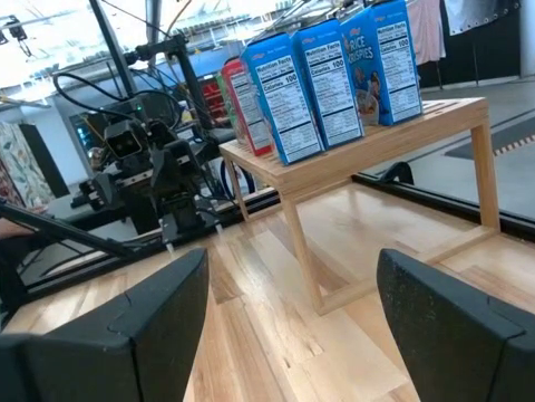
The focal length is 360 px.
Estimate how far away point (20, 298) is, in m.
0.71
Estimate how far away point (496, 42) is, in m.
4.96
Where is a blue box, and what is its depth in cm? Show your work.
Position in the image: (269, 56)
Opposite edges: (262, 39), (305, 157)
Size in pixels = √((305 - 262)² + (157 - 39)²) = 126 px
Real size ≈ 12.3 cm
Depth = focal length × real size / size in pixels = 360 × 12.3 / 126 = 35.1 cm
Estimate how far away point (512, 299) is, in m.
0.34
